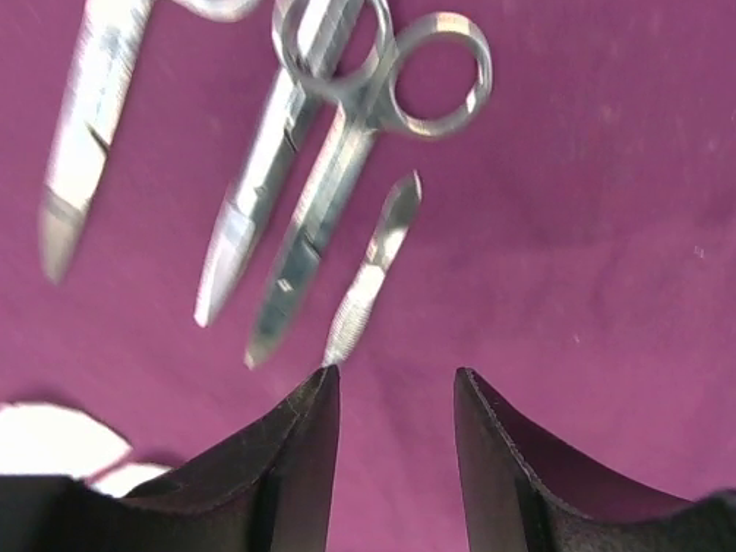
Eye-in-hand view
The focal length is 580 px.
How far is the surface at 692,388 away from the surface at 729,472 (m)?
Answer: It's about 0.059 m.
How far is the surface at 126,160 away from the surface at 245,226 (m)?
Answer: It's about 0.036 m.
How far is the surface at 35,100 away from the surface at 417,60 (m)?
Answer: It's about 0.099 m.
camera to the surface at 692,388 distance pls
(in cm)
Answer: Its depth is about 19.7 cm.
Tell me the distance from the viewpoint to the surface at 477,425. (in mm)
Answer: About 108 mm from the camera.
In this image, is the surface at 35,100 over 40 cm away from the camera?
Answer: no
